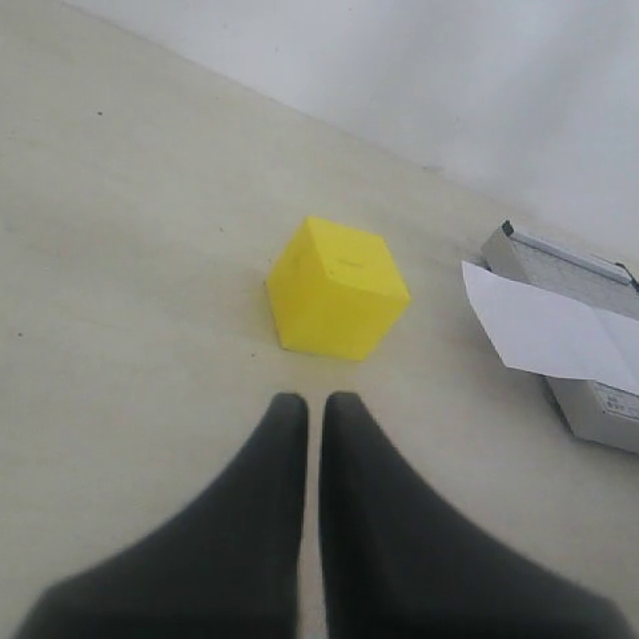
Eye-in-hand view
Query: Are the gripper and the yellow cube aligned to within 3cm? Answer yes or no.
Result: no
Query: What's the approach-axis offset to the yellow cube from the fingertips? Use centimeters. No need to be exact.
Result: Roughly 24cm.
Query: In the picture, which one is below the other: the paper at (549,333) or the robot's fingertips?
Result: The robot's fingertips appear below the paper at (549,333) in the picture.
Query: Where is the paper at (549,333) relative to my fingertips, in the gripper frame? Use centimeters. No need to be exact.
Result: The gripper should go 19cm right, 14cm down and 36cm forward.
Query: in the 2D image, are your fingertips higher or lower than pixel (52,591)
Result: In the 2D image, the fingertips appear higher than pixel (52,591).
